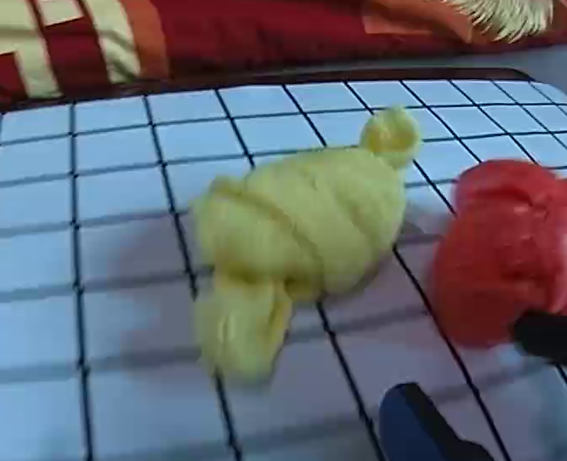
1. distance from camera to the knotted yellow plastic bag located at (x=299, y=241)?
Its depth is about 6.9 inches.
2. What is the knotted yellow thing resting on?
It is resting on a white surface with a black grid pattern.
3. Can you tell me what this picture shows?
A close-up view shows a yellow bundle and a red bundle on a white surface with black grid lines, with patterned red fabric behind and dark gripper tips at the edge.
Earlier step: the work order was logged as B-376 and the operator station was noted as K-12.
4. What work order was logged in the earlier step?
The work order logged was B-376.
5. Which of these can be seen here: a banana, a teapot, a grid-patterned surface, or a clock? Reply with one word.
Surface
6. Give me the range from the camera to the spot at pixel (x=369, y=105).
It's 13.1 inches away.
